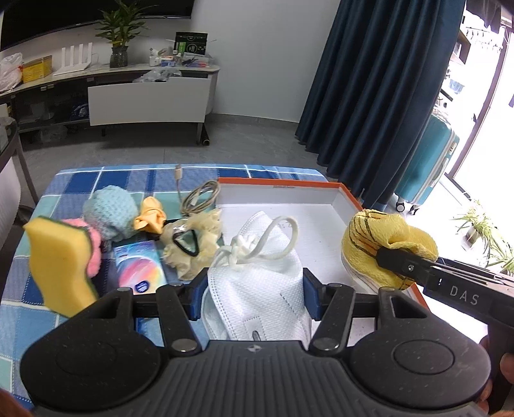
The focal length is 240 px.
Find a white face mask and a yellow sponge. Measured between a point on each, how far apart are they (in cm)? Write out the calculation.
White face mask: pixel (252, 299), depth ≈ 11.7 cm
Yellow sponge: pixel (61, 249), depth ≈ 13.5 cm
Difference across the image ≈ 14.6 cm
Depth difference = 13.5 − 11.7 = 1.8 cm
Total distance = √(difference across the image² + depth difference²) = √(14.6² + 1.8²) = 14.7 cm
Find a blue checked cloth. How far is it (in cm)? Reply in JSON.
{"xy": [63, 206], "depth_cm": 26.6}
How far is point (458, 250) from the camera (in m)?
1.117
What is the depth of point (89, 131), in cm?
110.1
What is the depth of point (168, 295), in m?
0.091
